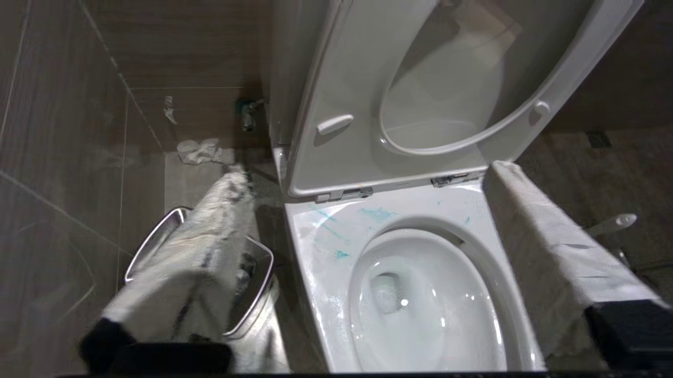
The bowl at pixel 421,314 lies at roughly 682 millimeters from the camera.
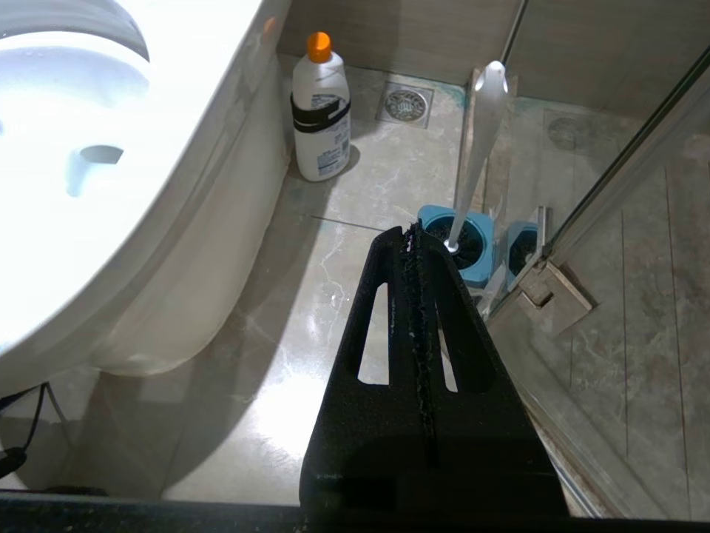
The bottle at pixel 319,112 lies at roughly 660 millimeters from the camera.
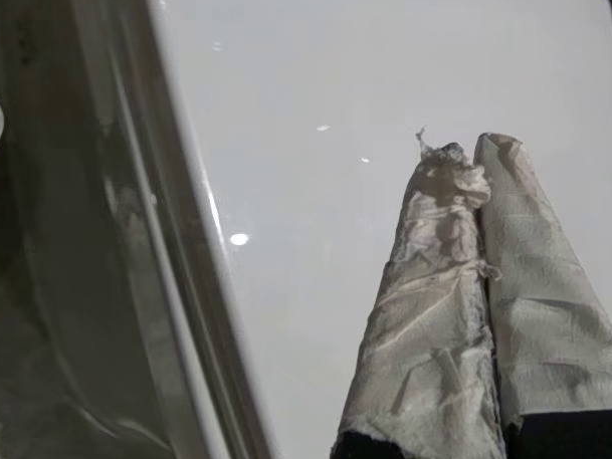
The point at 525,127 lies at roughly 438 millimeters from the camera.
